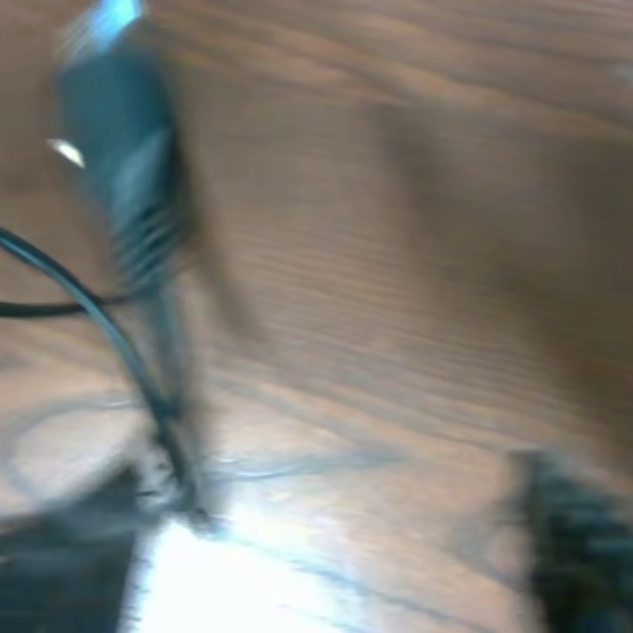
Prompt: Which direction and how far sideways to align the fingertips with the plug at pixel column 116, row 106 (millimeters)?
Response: left 114 millimeters

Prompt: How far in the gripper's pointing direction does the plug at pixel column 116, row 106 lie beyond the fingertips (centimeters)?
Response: 25.7 centimeters

